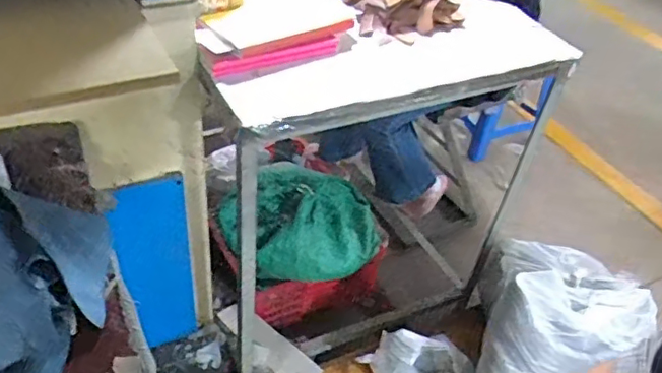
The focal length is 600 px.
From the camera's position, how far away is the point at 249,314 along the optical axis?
60.53 inches

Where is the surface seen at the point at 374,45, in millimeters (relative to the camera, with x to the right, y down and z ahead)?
(88, -291, 1267)

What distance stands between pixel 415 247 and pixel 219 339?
2.405 ft

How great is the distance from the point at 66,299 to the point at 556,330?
2.810 feet

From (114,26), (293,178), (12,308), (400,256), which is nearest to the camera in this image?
(12,308)

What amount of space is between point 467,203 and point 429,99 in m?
1.238

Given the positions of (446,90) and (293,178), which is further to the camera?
(293,178)

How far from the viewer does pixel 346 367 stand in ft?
4.893

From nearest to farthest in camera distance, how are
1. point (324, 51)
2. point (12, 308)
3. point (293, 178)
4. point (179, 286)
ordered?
1. point (12, 308)
2. point (324, 51)
3. point (179, 286)
4. point (293, 178)

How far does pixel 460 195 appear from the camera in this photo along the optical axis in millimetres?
2214

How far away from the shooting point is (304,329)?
1.734 m

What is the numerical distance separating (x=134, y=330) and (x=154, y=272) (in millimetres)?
575

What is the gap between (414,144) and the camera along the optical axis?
1.979 m

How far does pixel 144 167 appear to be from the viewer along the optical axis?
1180 mm

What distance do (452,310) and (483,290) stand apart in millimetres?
106

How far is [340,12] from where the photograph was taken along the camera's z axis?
1.342 m

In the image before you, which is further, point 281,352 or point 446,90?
point 281,352

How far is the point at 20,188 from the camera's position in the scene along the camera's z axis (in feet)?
3.197

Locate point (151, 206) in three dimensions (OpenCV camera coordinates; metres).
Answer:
(-0.385, 0.044, 1.259)

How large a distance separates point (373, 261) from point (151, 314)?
64.7cm

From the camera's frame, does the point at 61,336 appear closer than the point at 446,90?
Yes

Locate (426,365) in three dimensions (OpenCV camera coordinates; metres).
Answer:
(0.222, 0.417, 1.383)

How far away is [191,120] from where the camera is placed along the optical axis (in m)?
1.172
